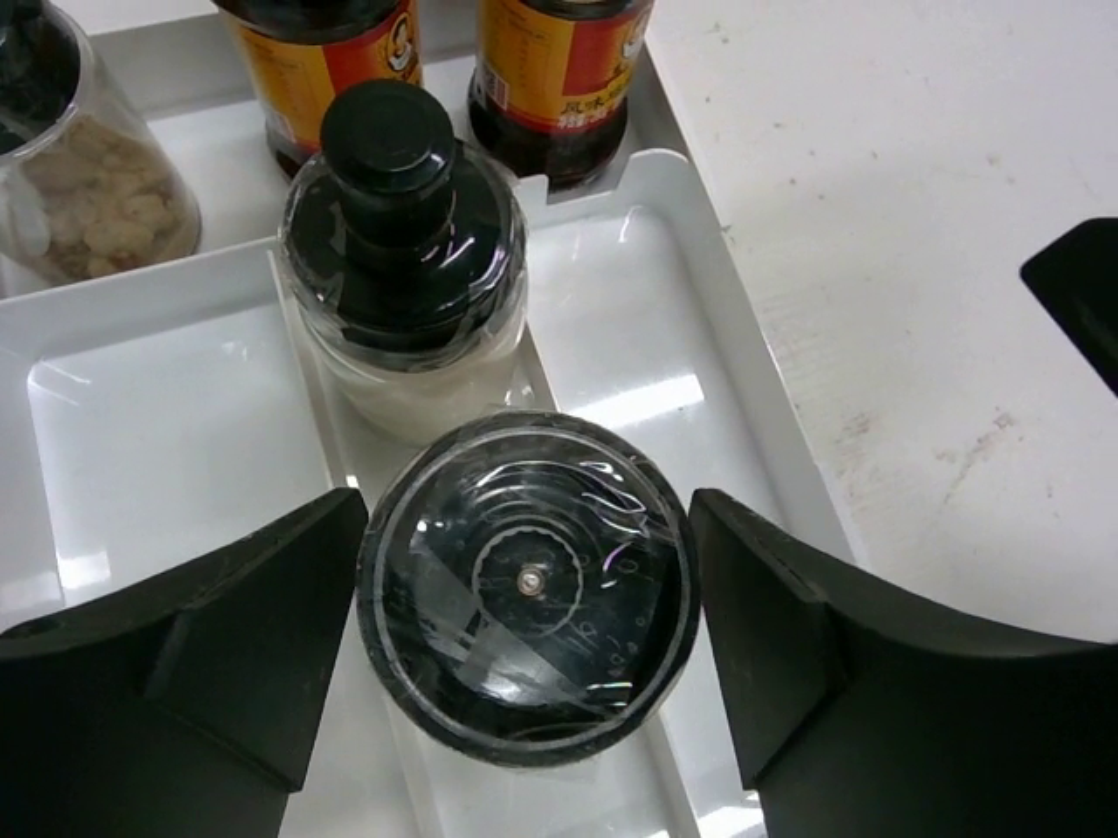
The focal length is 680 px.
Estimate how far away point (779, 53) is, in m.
0.324
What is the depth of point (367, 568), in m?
0.119
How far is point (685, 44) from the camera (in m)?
0.320
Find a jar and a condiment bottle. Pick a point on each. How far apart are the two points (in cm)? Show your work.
Jar: at (95, 201), depth ~ 21.1 cm
Condiment bottle: at (402, 234), depth ~ 13.9 cm
Difference in the image plane ~ 11.6 cm
Depth difference = 21.1 - 13.9 = 7.2 cm
Distance = sqrt(difference in the image plane**2 + depth difference**2) = sqrt(11.6**2 + 7.2**2) = 13.7 cm
